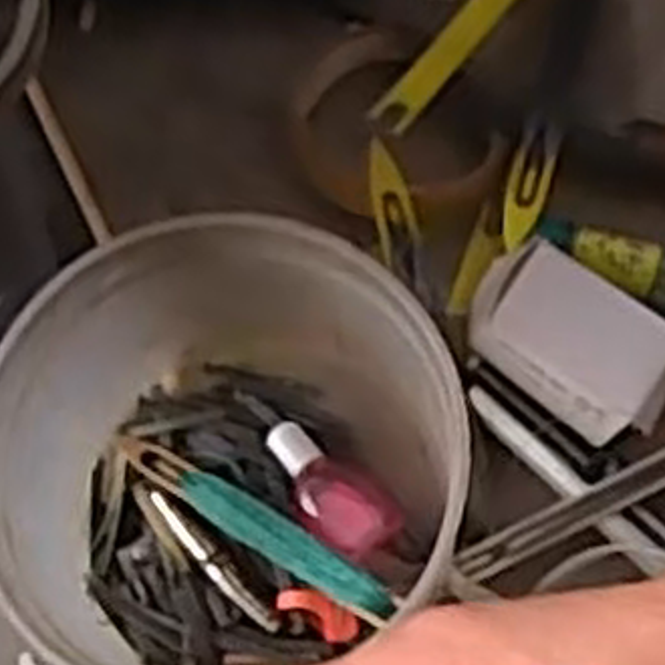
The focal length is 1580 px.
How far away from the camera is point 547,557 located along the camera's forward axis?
0.59 metres

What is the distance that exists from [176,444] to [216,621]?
7.1 cm

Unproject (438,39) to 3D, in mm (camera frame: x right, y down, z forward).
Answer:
(44, -120, 670)

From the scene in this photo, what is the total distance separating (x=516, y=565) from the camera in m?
0.59

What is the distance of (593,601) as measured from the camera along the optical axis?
296 mm

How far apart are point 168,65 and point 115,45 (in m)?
0.02

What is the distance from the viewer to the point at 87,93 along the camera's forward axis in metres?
0.69

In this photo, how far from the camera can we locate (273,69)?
0.68m

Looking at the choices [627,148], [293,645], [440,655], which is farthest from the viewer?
[627,148]

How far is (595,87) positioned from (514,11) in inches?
1.87

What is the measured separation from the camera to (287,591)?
57.6 cm

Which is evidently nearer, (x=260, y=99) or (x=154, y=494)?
(x=154, y=494)

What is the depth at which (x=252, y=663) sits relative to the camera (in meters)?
0.57

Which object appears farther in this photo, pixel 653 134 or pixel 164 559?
pixel 653 134

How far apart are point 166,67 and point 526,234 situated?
18.0cm

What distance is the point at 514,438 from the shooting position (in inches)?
24.00

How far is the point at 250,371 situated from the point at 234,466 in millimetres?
43

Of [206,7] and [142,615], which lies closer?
[142,615]

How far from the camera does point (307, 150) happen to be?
67.1cm

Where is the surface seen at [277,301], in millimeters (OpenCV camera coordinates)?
(-20, -11, 584)

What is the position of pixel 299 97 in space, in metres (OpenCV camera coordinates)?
(-0.014, -0.097, 0.674)

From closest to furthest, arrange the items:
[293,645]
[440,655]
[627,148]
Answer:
[440,655], [293,645], [627,148]

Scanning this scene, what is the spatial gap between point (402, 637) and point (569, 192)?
388mm
